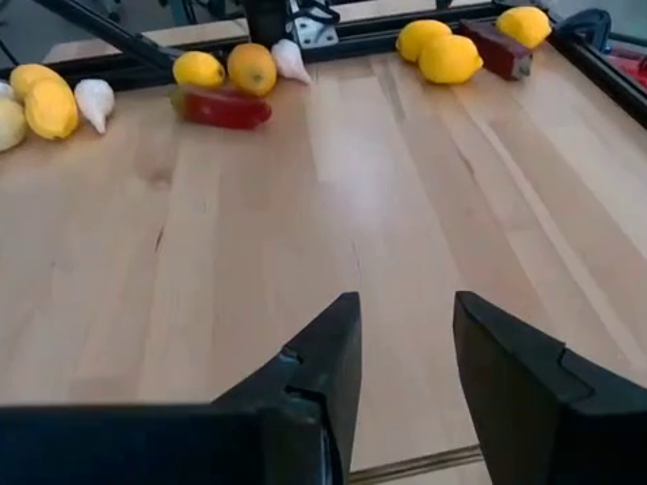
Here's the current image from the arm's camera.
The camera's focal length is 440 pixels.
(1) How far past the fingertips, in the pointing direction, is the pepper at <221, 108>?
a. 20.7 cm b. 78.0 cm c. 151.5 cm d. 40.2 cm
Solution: d
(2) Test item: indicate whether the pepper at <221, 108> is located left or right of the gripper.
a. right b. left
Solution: b
